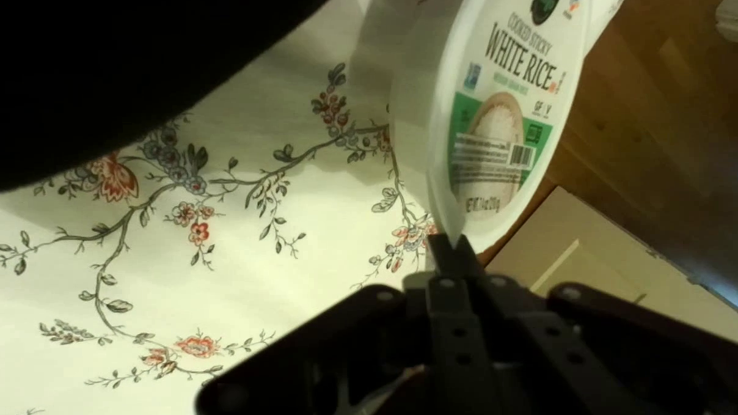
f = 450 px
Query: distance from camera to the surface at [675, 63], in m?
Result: It's roughly 1.492 m from the lens.
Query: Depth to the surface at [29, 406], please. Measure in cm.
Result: About 21.7 cm.
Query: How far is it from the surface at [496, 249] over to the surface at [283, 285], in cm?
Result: 149.1 cm
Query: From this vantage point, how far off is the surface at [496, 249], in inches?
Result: 64.1 in, roughly.
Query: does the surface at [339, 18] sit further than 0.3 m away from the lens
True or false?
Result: false
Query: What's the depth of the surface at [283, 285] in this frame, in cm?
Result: Around 23.0 cm.
